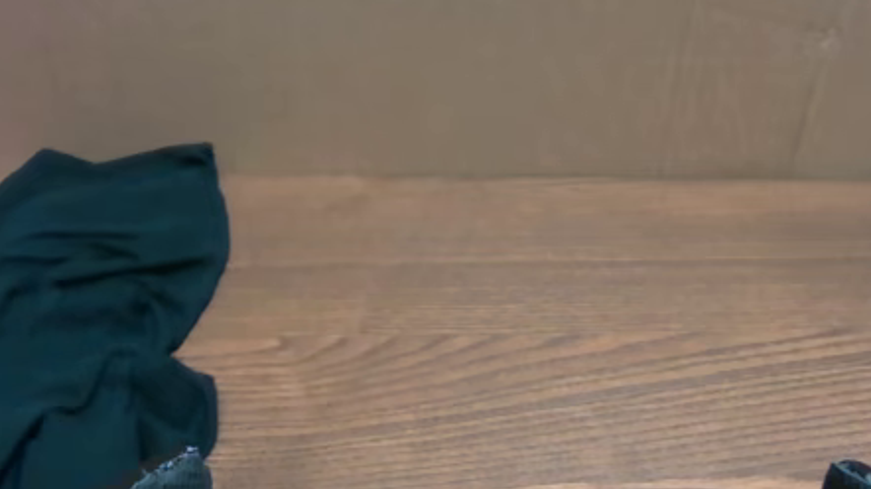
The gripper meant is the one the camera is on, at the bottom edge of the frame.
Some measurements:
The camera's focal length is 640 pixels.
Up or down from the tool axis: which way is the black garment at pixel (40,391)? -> down
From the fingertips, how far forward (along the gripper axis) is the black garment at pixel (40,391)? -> 16.9 cm
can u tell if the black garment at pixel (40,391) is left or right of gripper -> left
